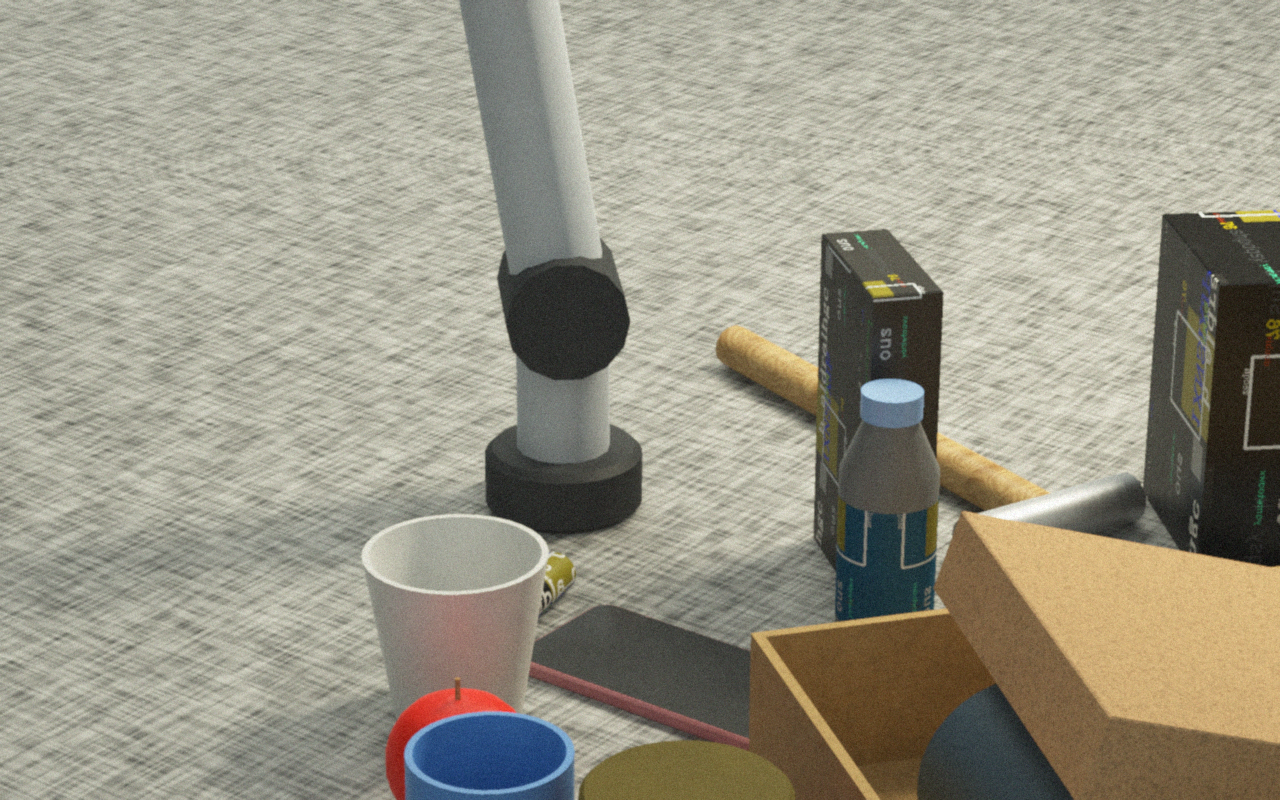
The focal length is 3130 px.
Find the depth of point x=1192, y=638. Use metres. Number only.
1.3
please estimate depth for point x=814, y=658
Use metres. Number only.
1.4
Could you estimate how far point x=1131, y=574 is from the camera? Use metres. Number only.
1.3
